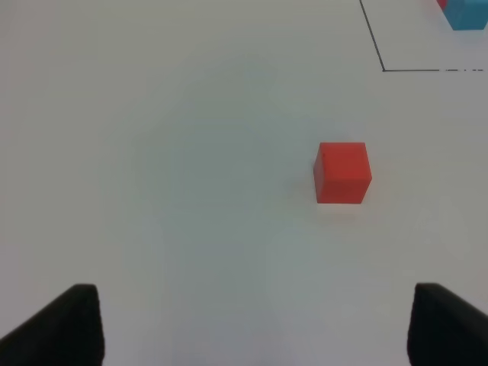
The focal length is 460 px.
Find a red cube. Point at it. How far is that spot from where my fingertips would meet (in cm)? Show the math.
Where the fingertips would meet: at (260, 298), depth ≈ 12.4 cm
Red cube: at (341, 168), depth ≈ 38.9 cm
Forward = object depth - fingertip depth = 38.9 - 12.4 = 26.5 cm
Right of the fingertips ≈ 7.5 cm
Down from the fingertips ≈ -4.5 cm
Total distance = √(forward² + right² + down²) = √(26.5² + 7.5² + (-4.5)²) = 27.9 cm
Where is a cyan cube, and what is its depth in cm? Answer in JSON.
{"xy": [465, 14], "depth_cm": 56.3}
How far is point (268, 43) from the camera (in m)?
0.541
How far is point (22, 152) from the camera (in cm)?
42.6
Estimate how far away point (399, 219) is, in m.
0.413
